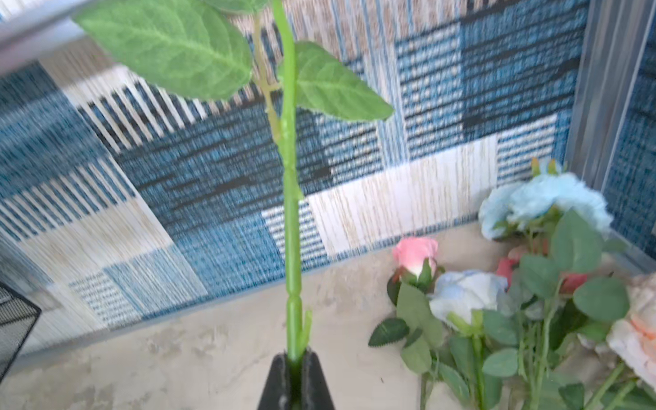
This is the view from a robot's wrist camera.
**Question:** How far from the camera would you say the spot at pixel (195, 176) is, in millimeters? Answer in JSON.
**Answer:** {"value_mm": 383}

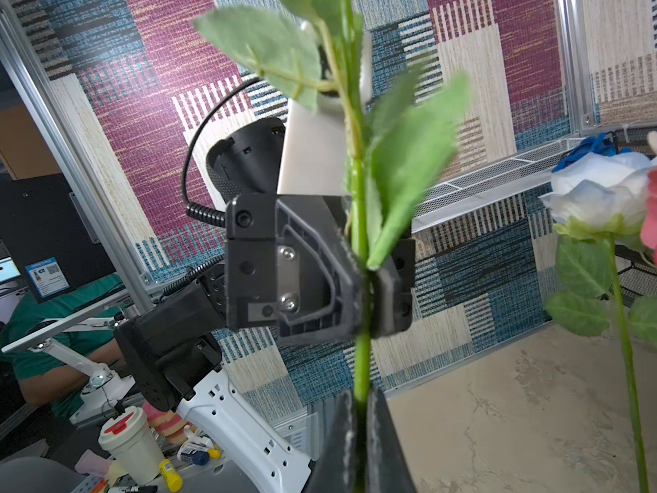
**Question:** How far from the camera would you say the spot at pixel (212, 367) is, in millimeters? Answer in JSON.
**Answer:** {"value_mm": 431}

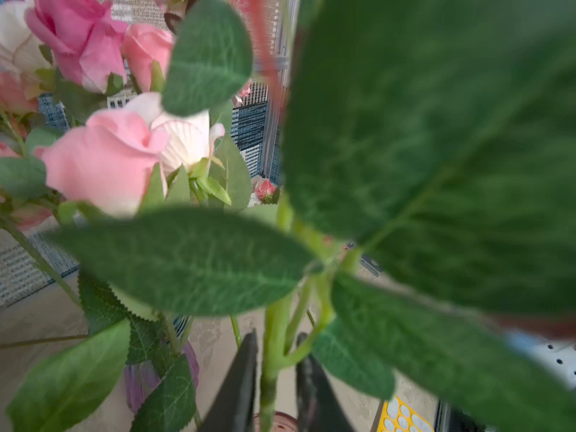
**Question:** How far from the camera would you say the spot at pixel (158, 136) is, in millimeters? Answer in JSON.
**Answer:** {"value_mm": 114}

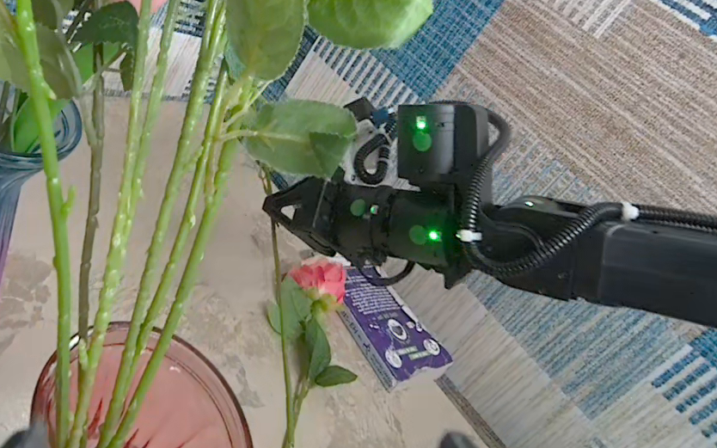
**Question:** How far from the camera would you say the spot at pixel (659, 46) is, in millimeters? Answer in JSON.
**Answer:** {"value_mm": 721}

